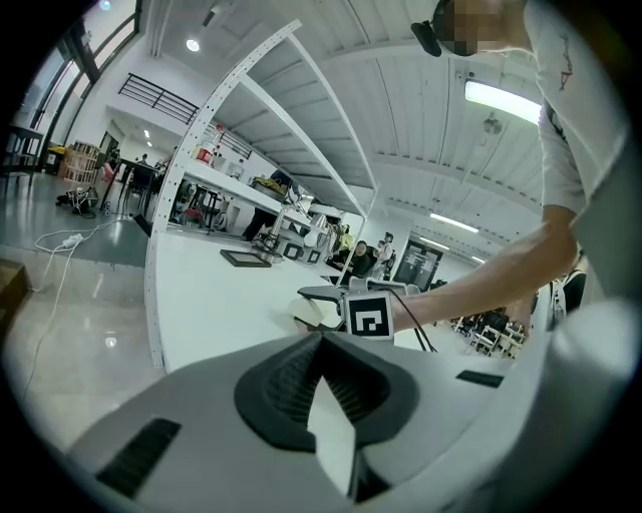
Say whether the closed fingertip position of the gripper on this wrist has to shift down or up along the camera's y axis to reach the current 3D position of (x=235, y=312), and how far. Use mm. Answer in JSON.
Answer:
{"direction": "down", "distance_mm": 47}

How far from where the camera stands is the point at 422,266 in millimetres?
4210

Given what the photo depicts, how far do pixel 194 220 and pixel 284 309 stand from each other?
1.64 meters

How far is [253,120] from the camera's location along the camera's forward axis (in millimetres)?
662

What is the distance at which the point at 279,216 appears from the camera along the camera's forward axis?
2.080 ft

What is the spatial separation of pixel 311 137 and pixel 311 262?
127.5 centimetres

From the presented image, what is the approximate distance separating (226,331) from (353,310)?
17.8 cm

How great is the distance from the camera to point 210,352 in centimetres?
13.7

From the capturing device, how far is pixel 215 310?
21.1 cm

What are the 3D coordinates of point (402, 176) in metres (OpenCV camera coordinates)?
(1.794, -1.651, 2.782)

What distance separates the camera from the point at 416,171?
2.15 meters

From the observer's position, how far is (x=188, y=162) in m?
0.38

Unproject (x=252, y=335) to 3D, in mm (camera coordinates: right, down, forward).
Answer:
(-99, 121, 200)

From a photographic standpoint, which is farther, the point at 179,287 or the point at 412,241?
the point at 412,241

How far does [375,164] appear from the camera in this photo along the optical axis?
2.63 meters

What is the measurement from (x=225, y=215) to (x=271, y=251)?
9.620 feet

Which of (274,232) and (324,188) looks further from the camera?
(324,188)

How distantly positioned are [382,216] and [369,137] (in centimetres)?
270.8

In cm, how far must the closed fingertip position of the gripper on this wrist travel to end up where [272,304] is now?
23.7

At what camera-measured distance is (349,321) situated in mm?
170

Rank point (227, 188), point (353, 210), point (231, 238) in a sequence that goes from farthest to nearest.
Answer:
point (353, 210) → point (231, 238) → point (227, 188)

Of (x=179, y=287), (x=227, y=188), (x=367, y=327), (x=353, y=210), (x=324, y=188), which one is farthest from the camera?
(x=353, y=210)

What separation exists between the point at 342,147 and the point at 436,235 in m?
4.56

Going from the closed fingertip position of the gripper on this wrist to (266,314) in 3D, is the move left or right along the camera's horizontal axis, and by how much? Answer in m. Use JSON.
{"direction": "left", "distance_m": 0.107}

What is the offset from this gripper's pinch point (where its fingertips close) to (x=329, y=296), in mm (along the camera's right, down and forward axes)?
(10, 17, 137)

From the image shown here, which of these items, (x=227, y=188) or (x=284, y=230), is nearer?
(x=227, y=188)

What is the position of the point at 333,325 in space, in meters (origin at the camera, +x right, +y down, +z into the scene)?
(0.034, 0.163, 0.327)
